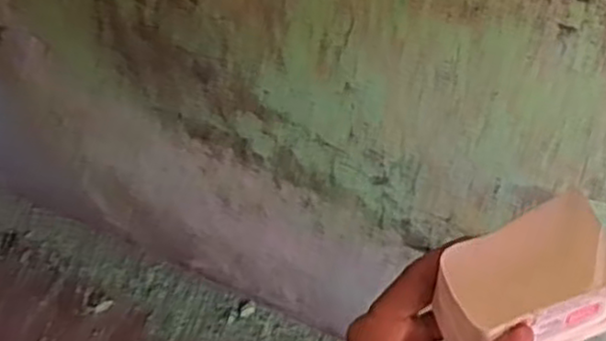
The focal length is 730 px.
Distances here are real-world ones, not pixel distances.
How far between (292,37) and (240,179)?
41.0cm

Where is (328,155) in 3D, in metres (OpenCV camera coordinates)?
(0.034, -0.019, 0.956)

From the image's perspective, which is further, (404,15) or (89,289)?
(89,289)

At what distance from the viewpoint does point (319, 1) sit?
0.707 m

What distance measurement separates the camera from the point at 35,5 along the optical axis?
1.002 m

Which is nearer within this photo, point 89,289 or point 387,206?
point 387,206

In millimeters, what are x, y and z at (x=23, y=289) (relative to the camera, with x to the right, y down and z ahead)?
(-590, 253, 1740)

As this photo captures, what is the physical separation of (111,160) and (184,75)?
1.509ft

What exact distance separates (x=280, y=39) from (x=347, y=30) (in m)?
0.102

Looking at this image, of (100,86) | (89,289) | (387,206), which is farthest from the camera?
(89,289)

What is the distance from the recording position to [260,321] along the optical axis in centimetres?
163.8

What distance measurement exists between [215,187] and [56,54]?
0.308m

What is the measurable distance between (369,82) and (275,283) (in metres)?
0.761

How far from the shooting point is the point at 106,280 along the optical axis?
5.688 feet

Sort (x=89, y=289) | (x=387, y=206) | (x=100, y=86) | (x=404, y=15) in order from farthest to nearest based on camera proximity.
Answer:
(x=89, y=289) > (x=100, y=86) > (x=387, y=206) > (x=404, y=15)

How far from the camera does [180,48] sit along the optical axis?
910 millimetres

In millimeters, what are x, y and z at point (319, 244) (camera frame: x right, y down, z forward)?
(31, 118, 1209)

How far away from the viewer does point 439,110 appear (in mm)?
750

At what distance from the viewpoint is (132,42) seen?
0.957 m

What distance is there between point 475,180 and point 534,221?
43.6cm

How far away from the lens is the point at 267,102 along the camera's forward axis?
91.7 cm

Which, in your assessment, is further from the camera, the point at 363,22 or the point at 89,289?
the point at 89,289

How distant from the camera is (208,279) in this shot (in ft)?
5.480
